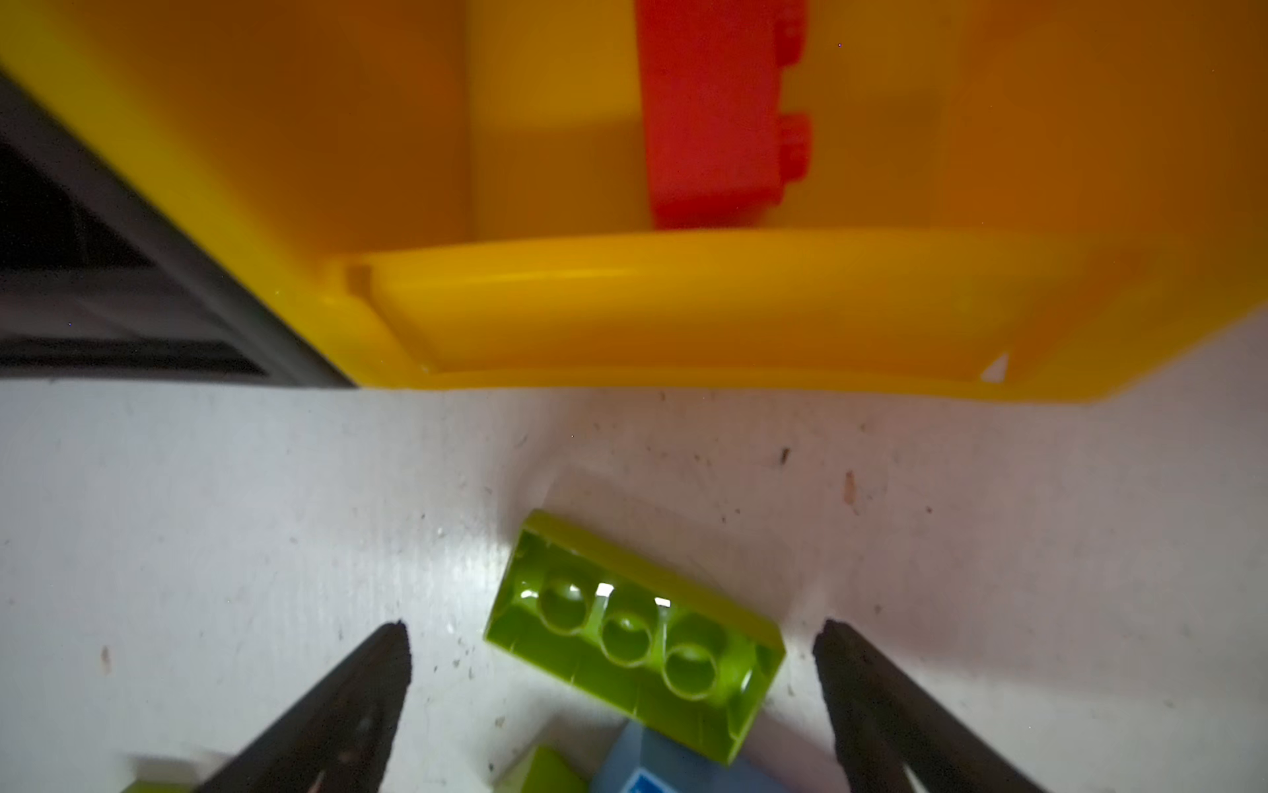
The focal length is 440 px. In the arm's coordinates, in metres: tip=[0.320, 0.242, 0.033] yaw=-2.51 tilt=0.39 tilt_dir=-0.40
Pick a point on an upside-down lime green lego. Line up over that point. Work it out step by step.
Upside-down lime green lego: at (631, 632)
Where the gripper would land: (613, 617)
Offset right in the picture ≈ 0.004 m
Offset up in the picture ≈ -0.005 m
Picture right, in the arm's axes = (cos(yaw), sin(yaw)) = (cos(-2.51), sin(-2.51)) = (-0.807, -0.590)
Picture up, in the arm's axes = (-sin(yaw), cos(yaw)) = (0.590, -0.807)
Move = offset right × picture right + offset up × picture up = 0.004 × (-0.807, -0.590) + (-0.005) × (0.590, -0.807) = (-0.006, 0.002) m
New position = tip + move = (0.320, 0.242) + (-0.006, 0.002) = (0.314, 0.244) m
Length of the move = √((-0.006)² + 0.002²) = 0.006 m
Lined up to begin with (within 0.02 m)? 0.006 < 0.02, so yes
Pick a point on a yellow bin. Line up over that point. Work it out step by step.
Yellow bin: at (685, 309)
Where the gripper would land: (613, 617)
Offset right in the picture ≈ 0.016 m
Offset up in the picture ≈ 0.065 m
Picture right, in the arm's axes = (cos(yaw), sin(yaw)) = (cos(-2.51), sin(-2.51)) = (-0.807, -0.590)
Picture up, in the arm's axes = (-sin(yaw), cos(yaw)) = (0.590, -0.807)
Move = offset right × picture right + offset up × picture up = 0.016 × (-0.807, -0.590) + 0.065 × (0.590, -0.807) = (0.025, -0.062) m
New position = tip + move = (0.320, 0.242) + (0.025, -0.062) = (0.345, 0.180) m
Length of the move = √(0.025² + (-0.062)²) = 0.067 m
Lined up to begin with (within 0.02 m)? 0.067 ≥ 0.02, so no
